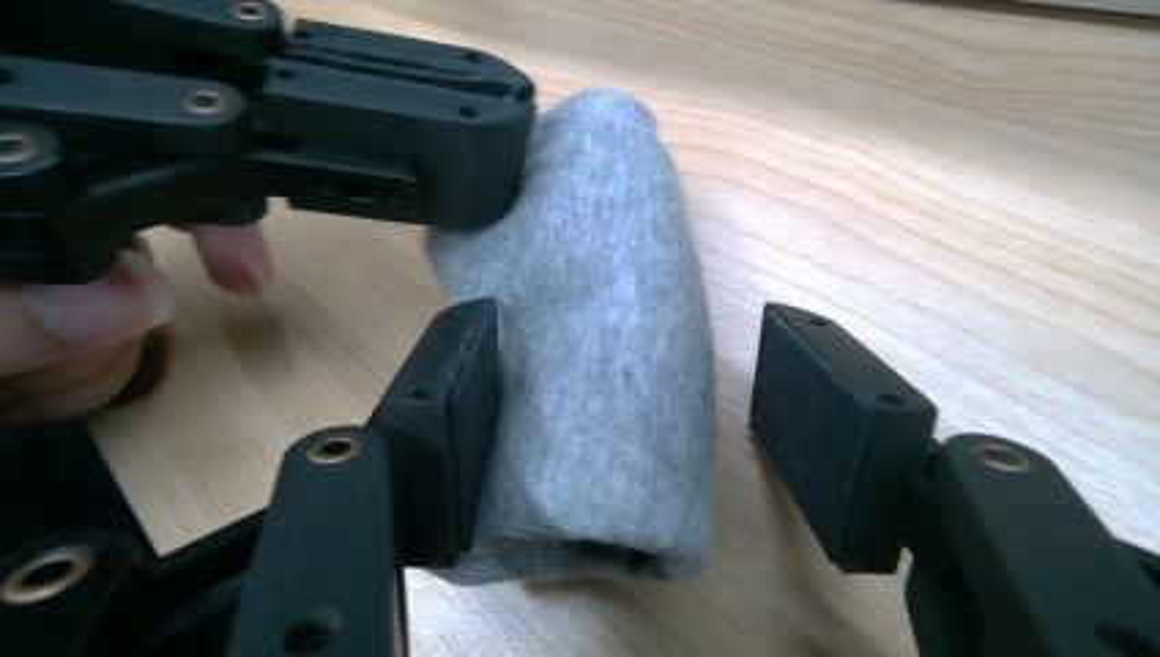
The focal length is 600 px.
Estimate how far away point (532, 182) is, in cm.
9.5
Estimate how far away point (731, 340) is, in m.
0.118
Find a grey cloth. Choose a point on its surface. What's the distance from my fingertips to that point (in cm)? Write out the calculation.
Where the fingertips would meet: at (626, 363), depth ≈ 11.2 cm
Grey cloth: at (597, 488), depth ≈ 6.5 cm
Ahead = object depth - fingertip depth = 6.5 - 11.2 = -4.7 cm
Right of the fingertips ≈ -0.7 cm
Down from the fingertips ≈ 1.1 cm
Distance = sqrt(ahead^2 + right^2 + down^2) = sqrt((-4.7)^2 + (-0.7)^2 + 1.1^2) = 4.9 cm
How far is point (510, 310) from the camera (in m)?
0.088
